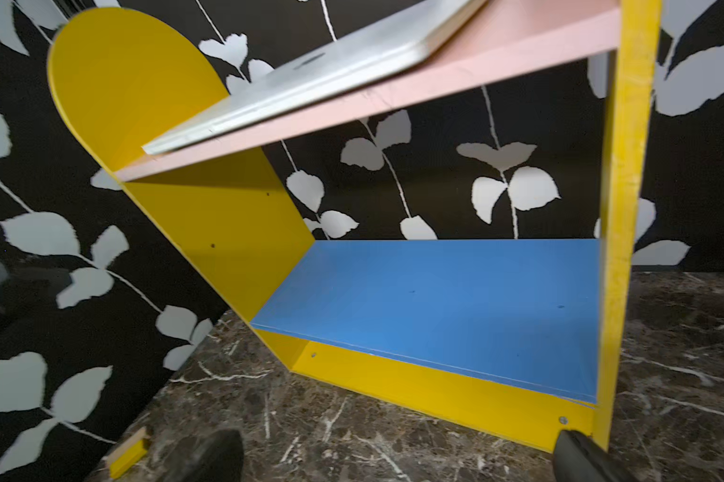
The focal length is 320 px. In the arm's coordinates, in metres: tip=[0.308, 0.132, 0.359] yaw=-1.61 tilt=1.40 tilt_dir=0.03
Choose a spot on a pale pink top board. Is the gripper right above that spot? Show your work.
Pale pink top board: pixel (550, 21)
Where the gripper would land: below the picture
Offset right in the picture ≈ 0.092 m
Offset up in the picture ≈ 0.121 m
Picture right, in the arm's axes = (cos(yaw), sin(yaw)) = (cos(-1.61), sin(-1.61)) = (-0.039, -0.999)
Picture up, in the arm's axes = (-sin(yaw), cos(yaw)) = (0.999, -0.039)
Move = offset right × picture right + offset up × picture up = 0.092 × (-0.039, -0.999) + 0.121 × (0.999, -0.039) = (0.117, -0.097) m
Goal = tip + move = (0.308, 0.132) + (0.117, -0.097) = (0.425, 0.035) m
Distance to move = √(0.117² + (-0.097)²) = 0.152 m
Lined up (within 0.02 m)? 0.152 ≥ 0.02, so no
